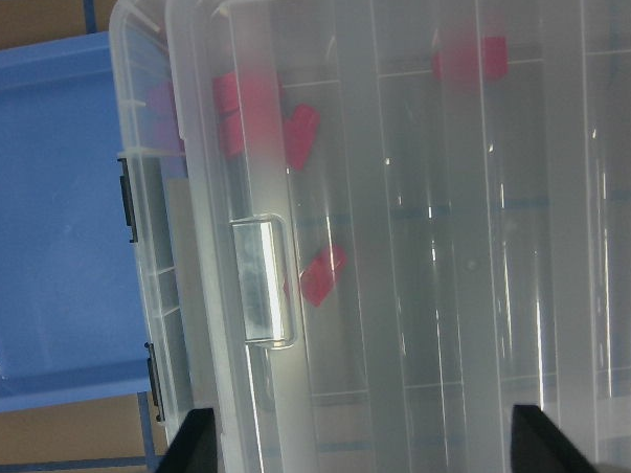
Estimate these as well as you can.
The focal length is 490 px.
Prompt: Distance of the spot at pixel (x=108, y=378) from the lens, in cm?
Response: 48.0 centimeters

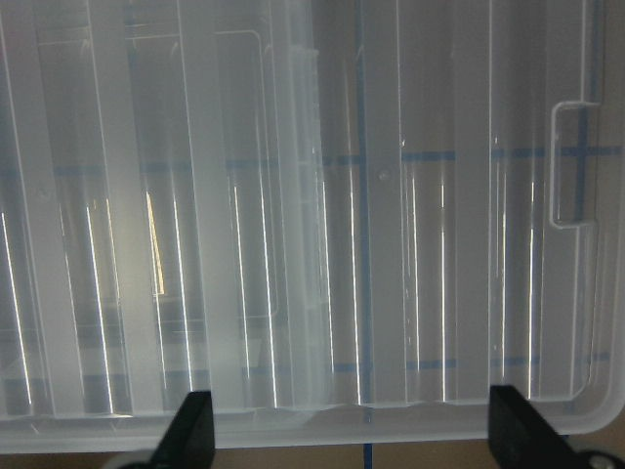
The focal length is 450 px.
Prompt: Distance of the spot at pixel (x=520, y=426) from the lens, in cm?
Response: 12.1 centimeters

